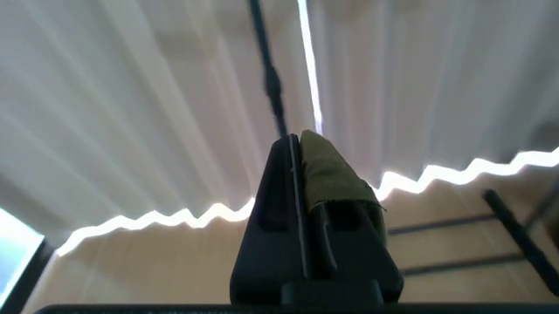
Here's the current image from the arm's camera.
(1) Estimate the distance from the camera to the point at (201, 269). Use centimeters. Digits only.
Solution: 119.0
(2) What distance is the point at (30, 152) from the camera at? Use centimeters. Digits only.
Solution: 103.6
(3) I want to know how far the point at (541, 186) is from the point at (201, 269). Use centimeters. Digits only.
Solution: 141.4
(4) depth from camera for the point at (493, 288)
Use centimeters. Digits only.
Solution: 92.0
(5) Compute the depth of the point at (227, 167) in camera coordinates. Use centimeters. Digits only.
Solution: 111.2
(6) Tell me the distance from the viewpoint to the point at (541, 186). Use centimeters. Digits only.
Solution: 111.6
